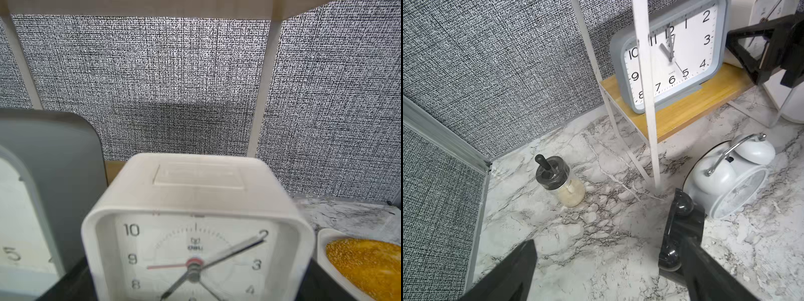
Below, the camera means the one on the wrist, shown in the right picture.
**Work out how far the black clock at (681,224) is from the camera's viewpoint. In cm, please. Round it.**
21 centimetres

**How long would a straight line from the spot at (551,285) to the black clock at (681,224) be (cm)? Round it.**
26 centimetres

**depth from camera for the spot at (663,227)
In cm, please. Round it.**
31 centimetres

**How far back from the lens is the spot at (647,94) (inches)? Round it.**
7 inches

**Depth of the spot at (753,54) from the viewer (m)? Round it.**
0.21 metres

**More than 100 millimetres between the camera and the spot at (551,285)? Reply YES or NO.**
YES

